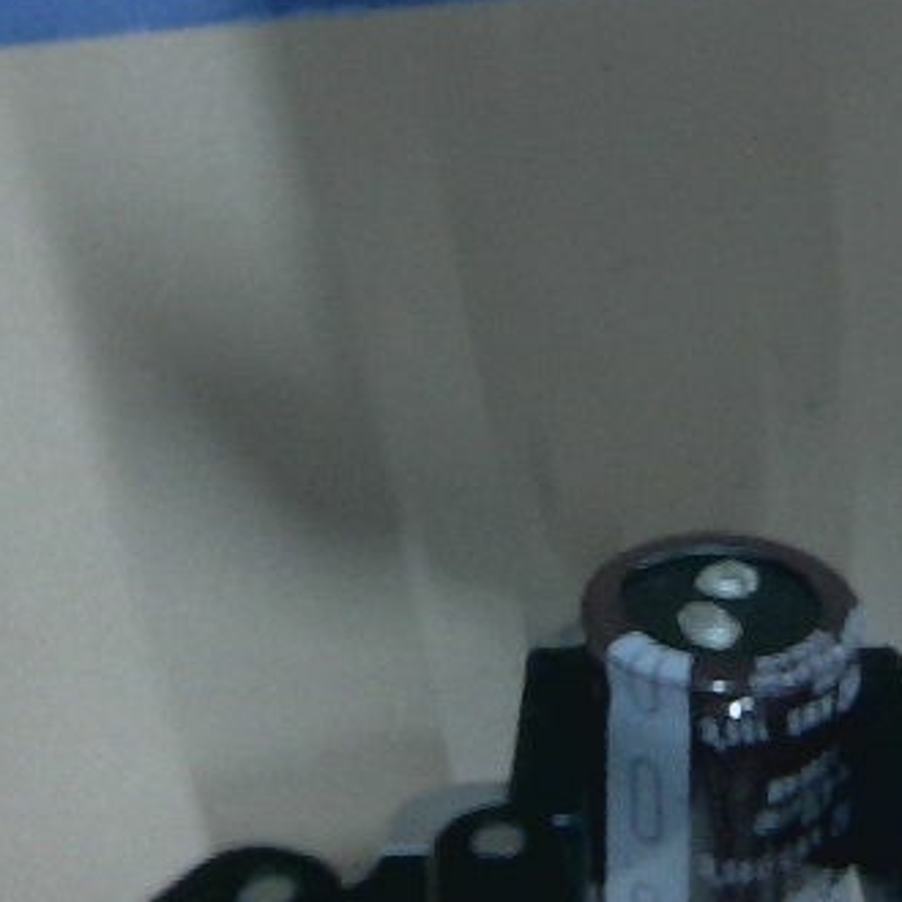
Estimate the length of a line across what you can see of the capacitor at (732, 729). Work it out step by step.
Real size ≈ 2.5 cm
Opposite edges: (608, 729), (843, 729)
Size in the image = 843 - 608 = 235 px
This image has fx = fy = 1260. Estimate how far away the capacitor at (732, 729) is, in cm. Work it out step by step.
Distance from the camera = focal length * real size / size in the image = 1260 * 2.5 / 235 = 13.4 cm
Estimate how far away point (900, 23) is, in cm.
15.1
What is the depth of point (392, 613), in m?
0.172
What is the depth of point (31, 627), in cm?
17.1
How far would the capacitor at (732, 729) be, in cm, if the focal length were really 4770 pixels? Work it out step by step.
Distance from the camera = focal length * real size / size in the image = 4770 * 2.5 / 235 = 50.7 cm
